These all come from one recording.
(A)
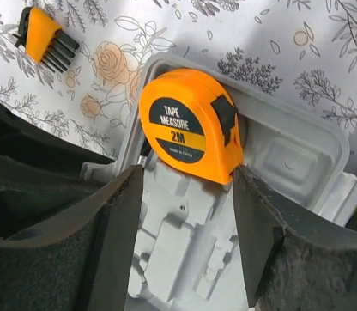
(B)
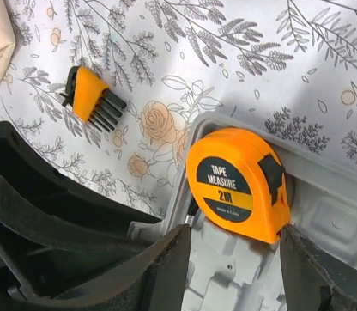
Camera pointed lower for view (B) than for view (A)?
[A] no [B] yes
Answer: A
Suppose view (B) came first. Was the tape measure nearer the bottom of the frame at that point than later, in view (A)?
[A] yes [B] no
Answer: A
